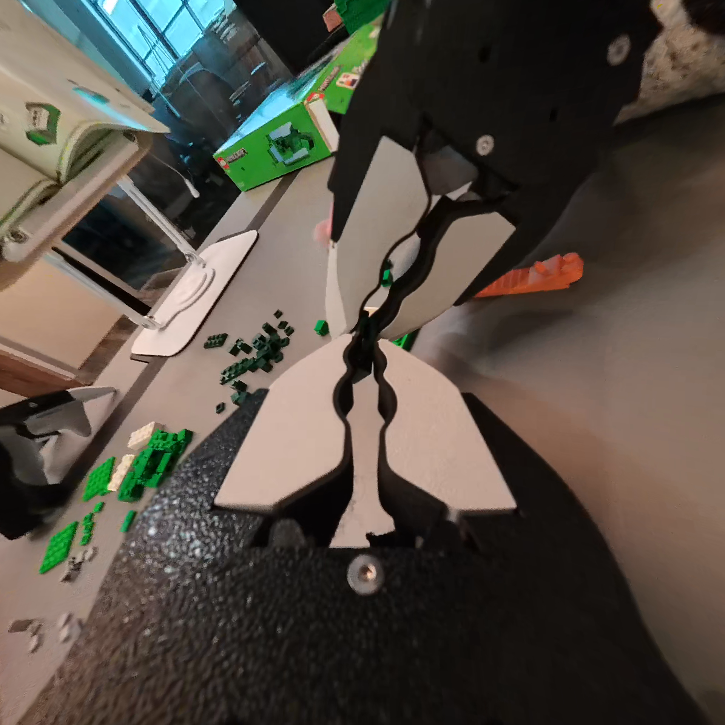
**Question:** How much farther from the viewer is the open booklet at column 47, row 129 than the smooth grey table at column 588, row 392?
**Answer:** 5.9 inches

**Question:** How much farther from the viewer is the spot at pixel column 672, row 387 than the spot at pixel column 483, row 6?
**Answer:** 1.5 inches

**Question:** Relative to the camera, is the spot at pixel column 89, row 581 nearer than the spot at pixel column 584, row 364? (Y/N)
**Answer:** N

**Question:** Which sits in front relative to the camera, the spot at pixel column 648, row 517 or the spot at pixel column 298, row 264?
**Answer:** the spot at pixel column 648, row 517

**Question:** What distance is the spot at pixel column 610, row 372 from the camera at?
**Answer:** 5.4 inches

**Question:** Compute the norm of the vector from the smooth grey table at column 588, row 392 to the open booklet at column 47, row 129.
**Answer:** 19.2 inches

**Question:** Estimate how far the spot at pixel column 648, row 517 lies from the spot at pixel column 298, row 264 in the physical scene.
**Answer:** 13.3 inches

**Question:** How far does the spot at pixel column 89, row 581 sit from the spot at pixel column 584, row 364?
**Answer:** 14.7 inches

